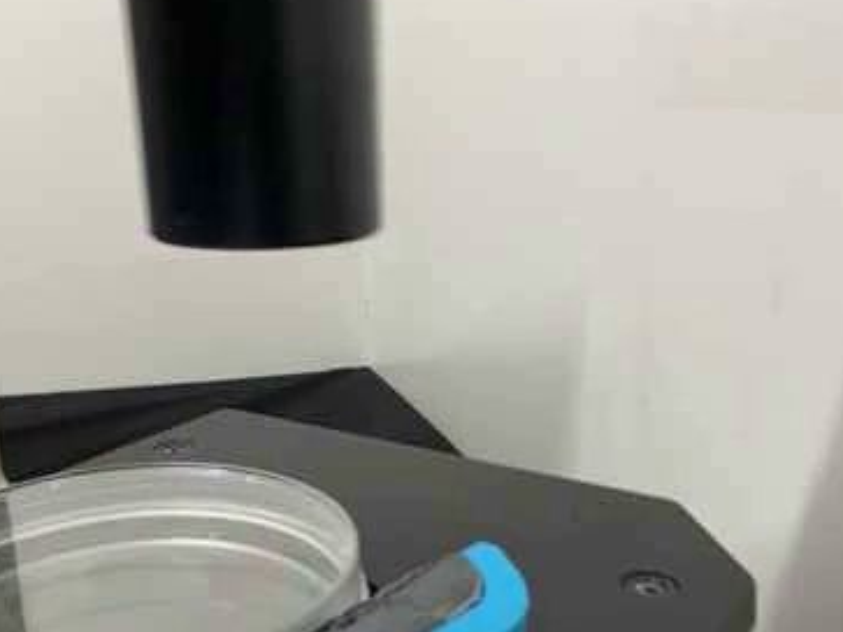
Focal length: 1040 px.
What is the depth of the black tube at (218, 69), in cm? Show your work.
True size ~ 4.4 cm
Endpoints: (135, 72), (374, 66)
Size in the image = sqrt((374 - 135)**2 + (72 - 66)**2) = 239 px
Distance from the camera = focal length * true size / size in the image = 1040 * 4.4 / 239 = 19.1 cm
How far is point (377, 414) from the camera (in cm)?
104.0
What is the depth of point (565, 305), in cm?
65.5
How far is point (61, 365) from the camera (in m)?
1.121
